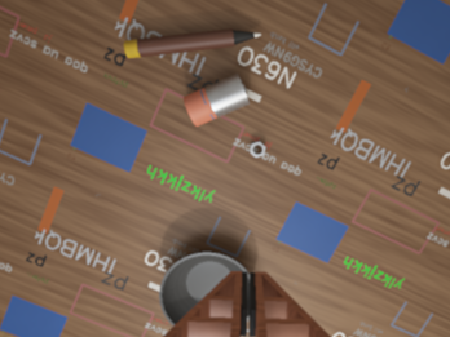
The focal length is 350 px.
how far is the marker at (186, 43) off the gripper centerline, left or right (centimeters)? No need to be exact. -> left by 6
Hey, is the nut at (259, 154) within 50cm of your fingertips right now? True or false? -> true
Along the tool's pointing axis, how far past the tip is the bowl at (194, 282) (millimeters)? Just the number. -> 279
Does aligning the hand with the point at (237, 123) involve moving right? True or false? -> false
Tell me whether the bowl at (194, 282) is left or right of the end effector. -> left
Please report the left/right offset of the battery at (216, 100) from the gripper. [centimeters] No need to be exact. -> left by 3
